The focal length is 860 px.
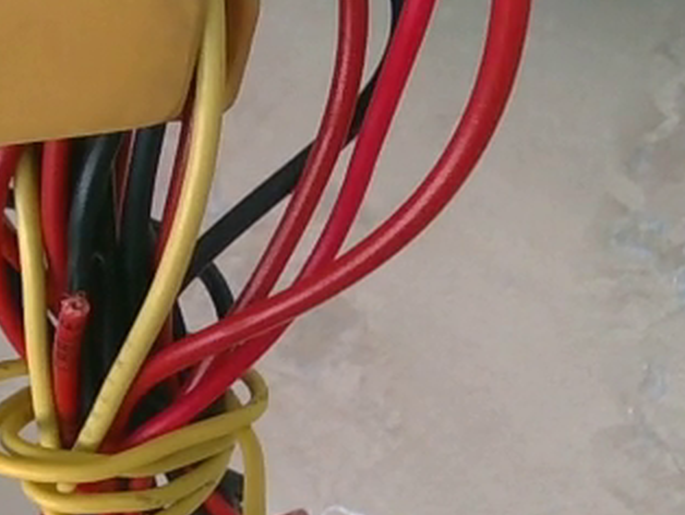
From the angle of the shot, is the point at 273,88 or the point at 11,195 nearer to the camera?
the point at 11,195

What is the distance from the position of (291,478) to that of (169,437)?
29.2 cm

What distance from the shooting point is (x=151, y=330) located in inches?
3.86

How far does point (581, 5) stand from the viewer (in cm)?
39.9

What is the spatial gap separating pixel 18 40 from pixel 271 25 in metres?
0.390

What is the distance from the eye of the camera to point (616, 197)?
0.373 meters

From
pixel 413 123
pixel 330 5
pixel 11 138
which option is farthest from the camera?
pixel 330 5

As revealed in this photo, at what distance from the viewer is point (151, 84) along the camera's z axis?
3.40 inches

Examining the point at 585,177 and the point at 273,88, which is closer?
the point at 585,177

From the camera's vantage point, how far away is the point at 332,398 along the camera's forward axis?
1.289 feet

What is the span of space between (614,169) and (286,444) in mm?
183

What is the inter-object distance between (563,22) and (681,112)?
0.214 ft

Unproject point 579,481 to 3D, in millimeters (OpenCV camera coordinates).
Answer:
(92, 88, 349)

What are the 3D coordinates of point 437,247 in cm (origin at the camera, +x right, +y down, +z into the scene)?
(4.1, -0.4, 39.4)

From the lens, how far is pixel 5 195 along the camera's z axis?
101mm

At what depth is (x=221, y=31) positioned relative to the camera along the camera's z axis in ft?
0.289

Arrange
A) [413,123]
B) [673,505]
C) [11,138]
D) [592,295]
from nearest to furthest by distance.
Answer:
[11,138], [673,505], [592,295], [413,123]

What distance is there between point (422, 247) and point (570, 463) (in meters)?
0.111

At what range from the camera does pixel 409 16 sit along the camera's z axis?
0.306 feet

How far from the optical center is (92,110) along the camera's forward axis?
0.280 feet

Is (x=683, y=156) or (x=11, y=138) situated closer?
(x=11, y=138)

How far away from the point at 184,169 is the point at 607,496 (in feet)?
0.971

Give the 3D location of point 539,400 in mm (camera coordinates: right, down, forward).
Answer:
(79, 59, 362)
